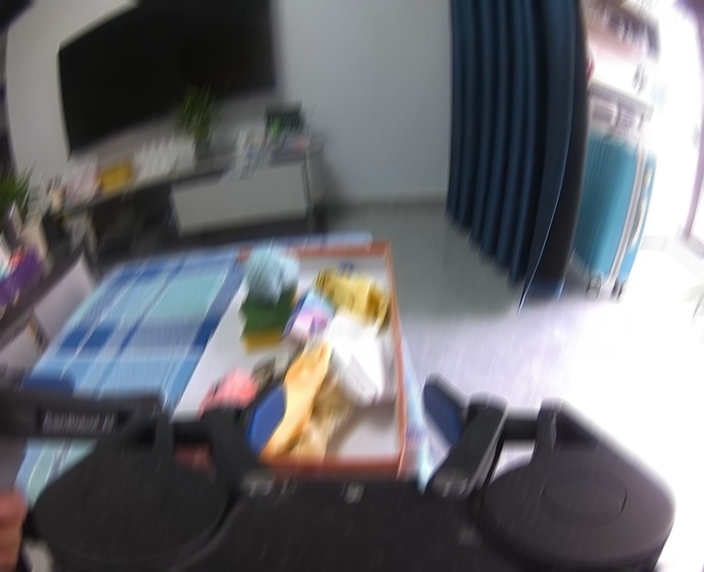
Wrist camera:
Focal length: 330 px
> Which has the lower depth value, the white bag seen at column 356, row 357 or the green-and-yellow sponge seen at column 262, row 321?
the white bag
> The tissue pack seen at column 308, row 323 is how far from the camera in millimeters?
323 mm
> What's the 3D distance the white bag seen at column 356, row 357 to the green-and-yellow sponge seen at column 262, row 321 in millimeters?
132 mm
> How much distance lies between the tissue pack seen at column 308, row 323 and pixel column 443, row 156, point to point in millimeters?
1647 mm
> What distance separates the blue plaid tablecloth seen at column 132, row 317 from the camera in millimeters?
441 mm
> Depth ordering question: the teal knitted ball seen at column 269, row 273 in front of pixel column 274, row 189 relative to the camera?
yes
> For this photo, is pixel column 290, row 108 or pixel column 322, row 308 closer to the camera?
pixel column 322, row 308
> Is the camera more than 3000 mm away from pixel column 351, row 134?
no
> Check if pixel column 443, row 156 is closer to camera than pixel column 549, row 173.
no
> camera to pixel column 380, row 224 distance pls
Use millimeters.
1650 mm
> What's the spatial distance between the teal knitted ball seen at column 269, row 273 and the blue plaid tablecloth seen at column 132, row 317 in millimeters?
284 mm
